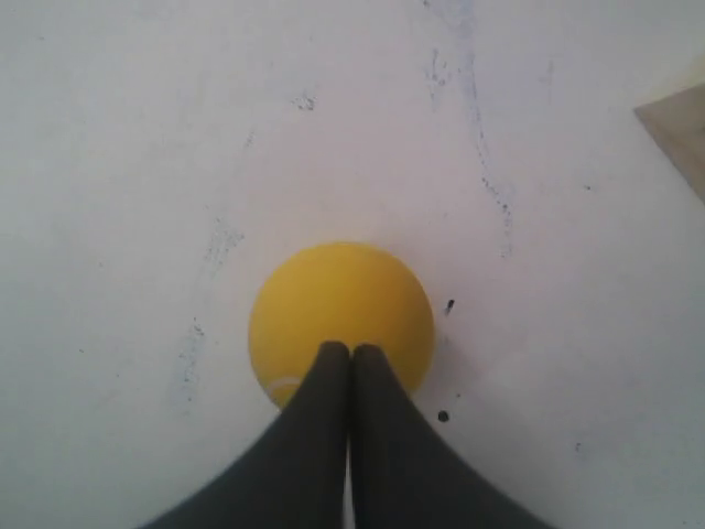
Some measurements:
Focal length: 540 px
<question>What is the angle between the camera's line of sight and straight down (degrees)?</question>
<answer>5°</answer>
